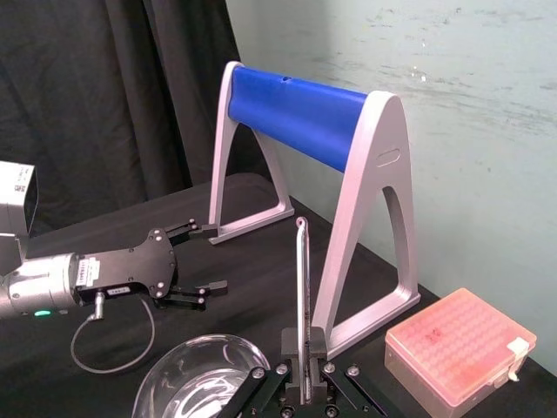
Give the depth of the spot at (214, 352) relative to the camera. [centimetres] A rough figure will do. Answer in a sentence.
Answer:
The camera sees the spot at (214, 352) at a depth of 28 centimetres.
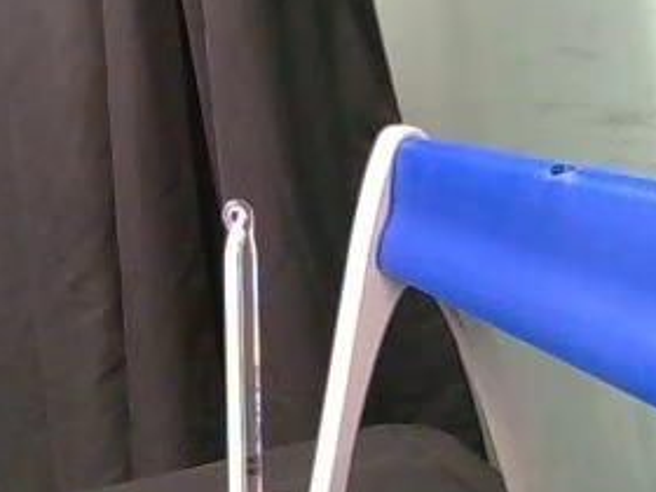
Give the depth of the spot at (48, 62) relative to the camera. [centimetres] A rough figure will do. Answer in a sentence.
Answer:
The camera sees the spot at (48, 62) at a depth of 106 centimetres.
